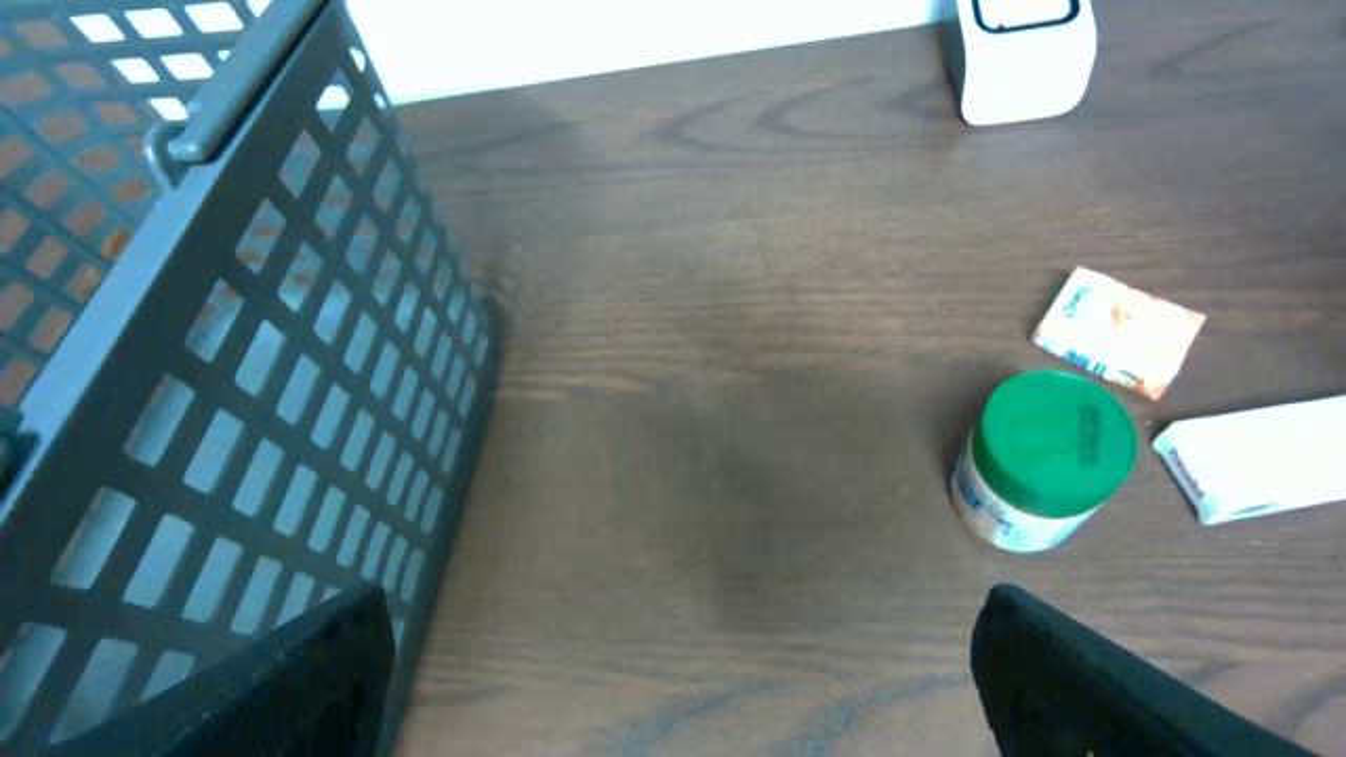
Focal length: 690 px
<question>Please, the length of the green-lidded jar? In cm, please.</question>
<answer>I make the green-lidded jar about 9.5 centimeters.</answer>
